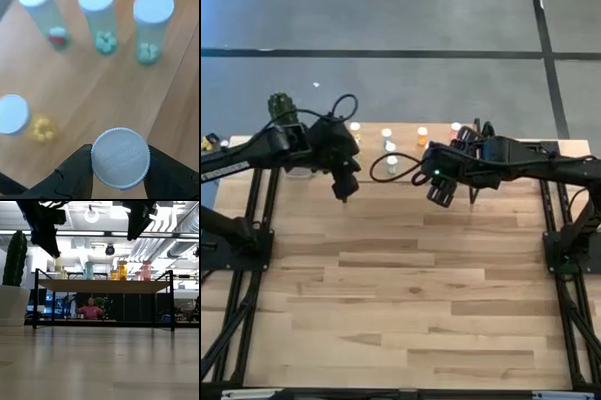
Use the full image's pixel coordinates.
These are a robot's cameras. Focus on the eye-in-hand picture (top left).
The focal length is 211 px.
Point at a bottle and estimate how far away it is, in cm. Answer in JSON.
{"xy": [119, 159], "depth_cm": 9.1}
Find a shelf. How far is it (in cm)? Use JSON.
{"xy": [87, 84], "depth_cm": 19.7}
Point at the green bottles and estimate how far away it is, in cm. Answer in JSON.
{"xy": [153, 15], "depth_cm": 13.8}
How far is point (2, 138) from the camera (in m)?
0.20
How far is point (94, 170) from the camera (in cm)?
9.1
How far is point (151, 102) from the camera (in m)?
0.18
